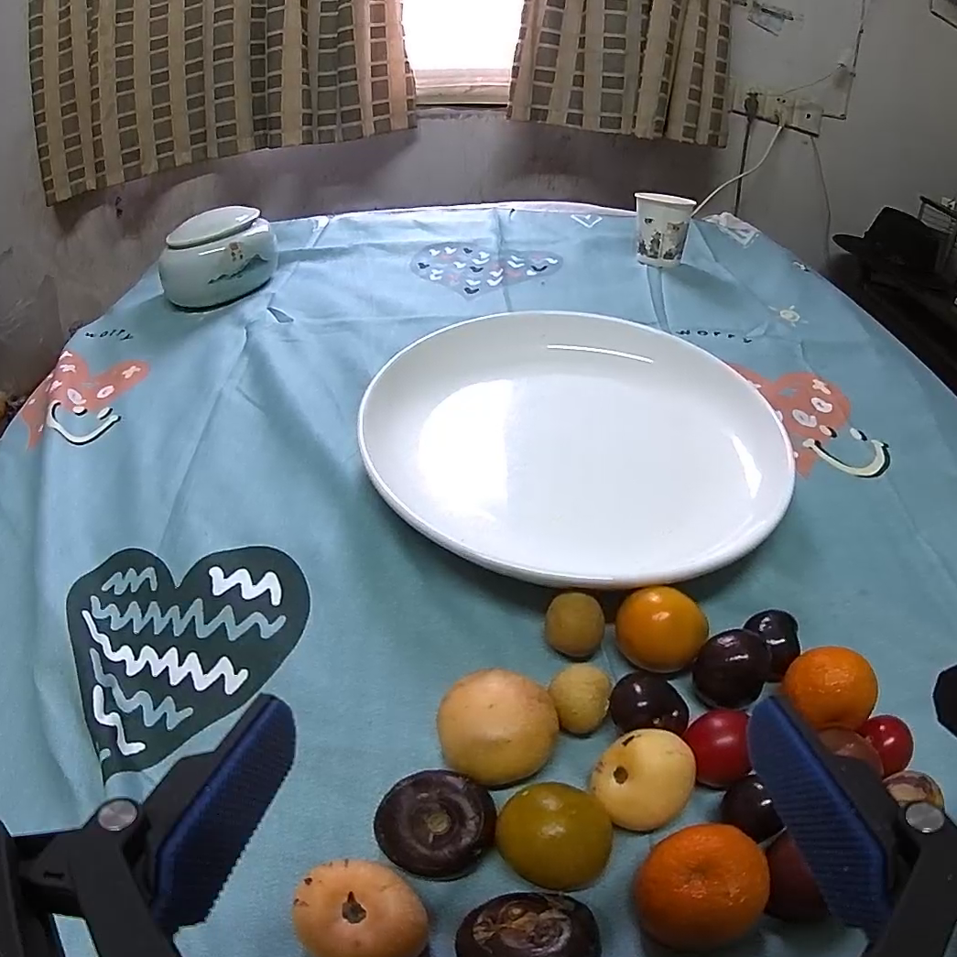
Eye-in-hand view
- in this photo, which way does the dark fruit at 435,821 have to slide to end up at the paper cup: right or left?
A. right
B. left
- A. right
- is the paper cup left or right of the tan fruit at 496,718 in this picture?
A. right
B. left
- A. right
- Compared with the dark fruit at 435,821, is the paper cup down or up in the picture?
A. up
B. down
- A. up
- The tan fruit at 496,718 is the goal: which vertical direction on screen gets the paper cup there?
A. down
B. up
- A. down
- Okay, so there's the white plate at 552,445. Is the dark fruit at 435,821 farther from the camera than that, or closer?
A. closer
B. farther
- A. closer
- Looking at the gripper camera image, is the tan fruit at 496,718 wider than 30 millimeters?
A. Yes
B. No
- A. Yes
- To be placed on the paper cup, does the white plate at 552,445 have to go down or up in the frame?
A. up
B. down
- A. up
